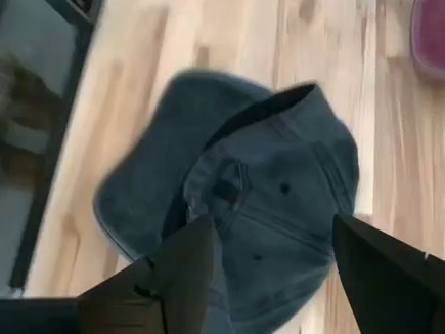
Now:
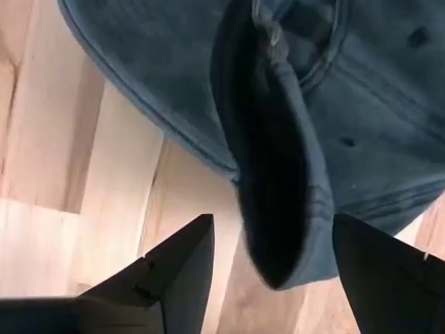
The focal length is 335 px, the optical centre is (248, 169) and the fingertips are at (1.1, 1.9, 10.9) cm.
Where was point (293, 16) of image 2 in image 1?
[217, 188]
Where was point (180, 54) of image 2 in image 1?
[148, 220]
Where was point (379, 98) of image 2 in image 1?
[271, 227]
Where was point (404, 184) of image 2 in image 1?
[293, 281]
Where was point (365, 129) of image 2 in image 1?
[267, 248]
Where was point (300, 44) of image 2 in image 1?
[221, 203]
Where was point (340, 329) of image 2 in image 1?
out of view
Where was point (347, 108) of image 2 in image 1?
[252, 236]
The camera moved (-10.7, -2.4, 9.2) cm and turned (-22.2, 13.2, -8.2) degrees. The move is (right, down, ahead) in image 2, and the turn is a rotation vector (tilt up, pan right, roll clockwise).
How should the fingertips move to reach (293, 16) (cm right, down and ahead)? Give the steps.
In image 1: (217, 188)
Lens distortion: small
Without the rotation = (217, 188) rotated by (22.2, -13.2, 8.2) degrees = (138, 40)
Disparity in x = 138 - 293 = -155 px
Pixels from centre = 138 - 248 = -110 px
Depth = (focal length * move right - pixels from centre * move ahead) / disparity = (335 * (-10.7) - (-110) * 9.2) / (-155) = (-3584.5 - (-1012)) / (-155) = -2572.5 / (-155) = 16.6 cm
Right of the camera = (x - centre x) * depth / focal length = (293 - 248) * 16.6 / 335 = 2.2 cm
Down from the camera = (y - centre y) * depth / focal length = (16 - 169) * 16.6 / 335 = -7.6 cm
From the fingertips = (right, down, depth) - fingertips = (2.2, -7.6, 16.6) - (1.1, 1.9, 10.9) = (1.1, -9.5, 5.7) cm
Would the fingertips close on that exact spot? no
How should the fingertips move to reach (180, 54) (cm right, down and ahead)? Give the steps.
In image 1: (148, 220)
Lens distortion: small
Without the rotation = (148, 220) rotated by (22.2, -13.2, 8.2) degrees = (54, 63)
Disparity in x = 54 - 180 = -126 px
Pixels from centre = 54 - 248 = -194 px
Depth = (focal length * move right - pixels from centre * move ahead) / disparity = (335 * (-10.7) - (-194) * 9.2) / (-126) = (-3584.5 - (-1784.8)) / (-126) = -1799.7 / (-126) = 14.3 cm
Right of the camera = (x - centre x) * depth / focal length = (180 - 248) * 14.3 / 335 = -2.9 cm
Down from the camera = (y - centre y) * depth / focal length = (54 - 169) * 14.3 / 335 = -4.9 cm
From the fingertips = (right, down, depth) - fingertips = (-2.9, -4.9, 14.3) - (1.1, 1.9, 10.9) = (-4.0, -6.8, 3.4) cm
Would the fingertips close on that exact spot? no
